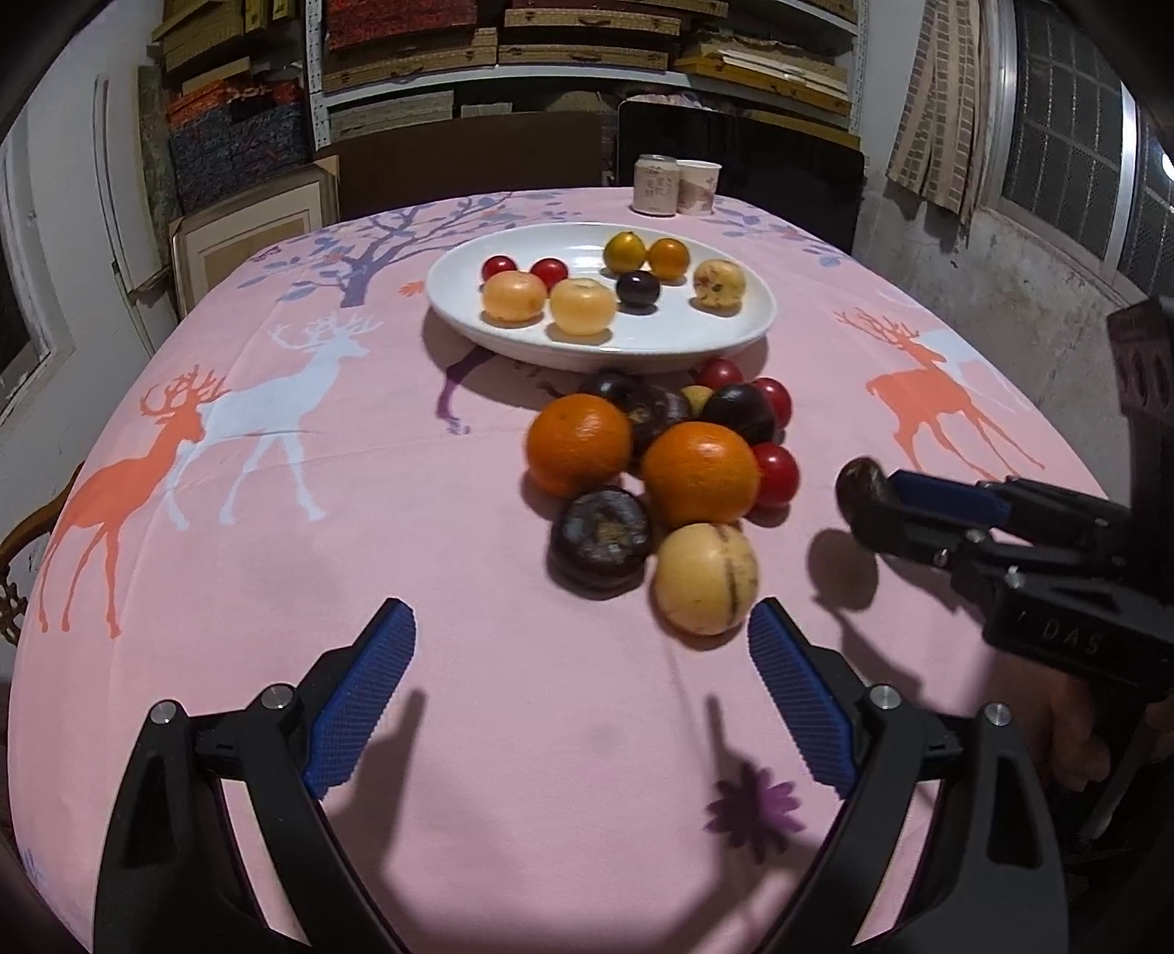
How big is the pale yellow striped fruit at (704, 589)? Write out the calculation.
Actual span ≈ 3.9 cm
Opposite edges: (701, 636), (710, 524)
Span in the image = √((710 − 701)² + (636 − 524)²) = 112 px
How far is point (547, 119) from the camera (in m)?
1.039
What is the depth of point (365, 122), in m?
0.931
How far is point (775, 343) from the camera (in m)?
0.309
